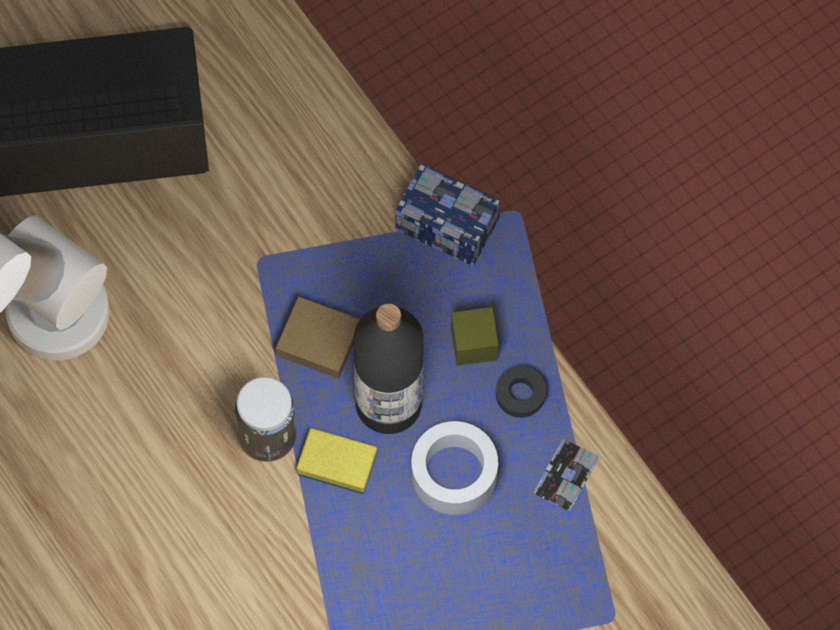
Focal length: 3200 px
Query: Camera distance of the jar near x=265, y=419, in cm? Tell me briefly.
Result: It's roughly 408 centimeters from the lens.
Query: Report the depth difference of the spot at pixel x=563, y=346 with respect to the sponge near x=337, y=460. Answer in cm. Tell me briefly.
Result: About 76 centimeters further away.
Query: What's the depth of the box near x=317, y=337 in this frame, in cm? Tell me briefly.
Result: 423 centimeters, roughly.
